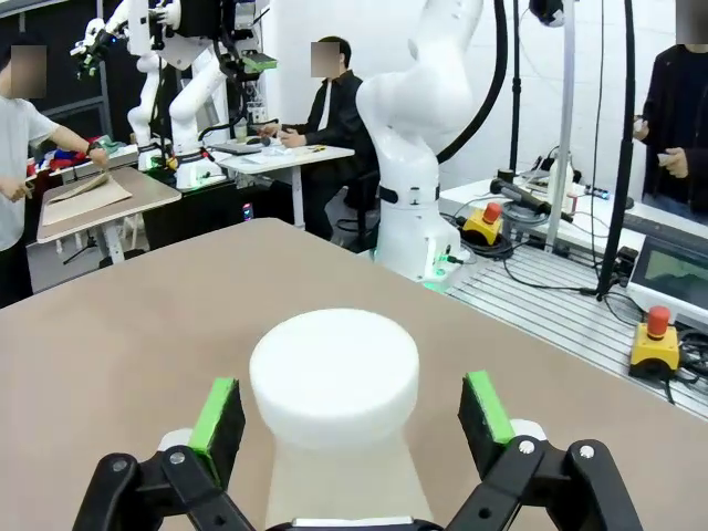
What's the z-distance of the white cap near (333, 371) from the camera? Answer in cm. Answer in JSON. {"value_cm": 11}
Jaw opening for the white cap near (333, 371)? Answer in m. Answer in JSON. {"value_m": 0.05}
